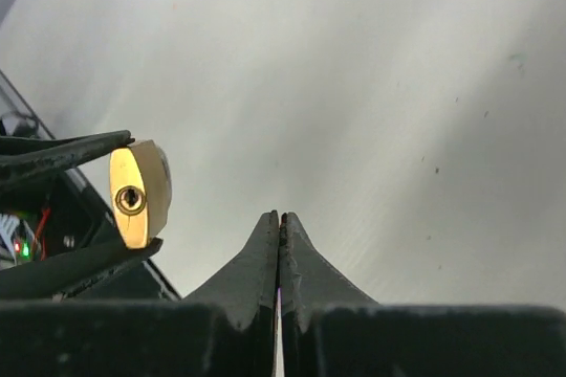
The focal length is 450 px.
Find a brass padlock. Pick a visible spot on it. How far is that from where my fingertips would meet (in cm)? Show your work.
Where the fingertips would meet: at (279, 221), depth ≈ 15.0 cm
Brass padlock: at (139, 163), depth ≈ 15.9 cm
Ahead = object depth - fingertip depth = 15.9 - 15.0 = 0.9 cm
Right of the fingertips ≈ -4.9 cm
Down from the fingertips ≈ -1.9 cm
Distance = √(ahead² + right² + down²) = √(0.9² + (-4.9)² + (-1.9)²) = 5.3 cm
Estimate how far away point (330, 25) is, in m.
0.381
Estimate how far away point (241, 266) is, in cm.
9.7
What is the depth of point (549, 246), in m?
0.276
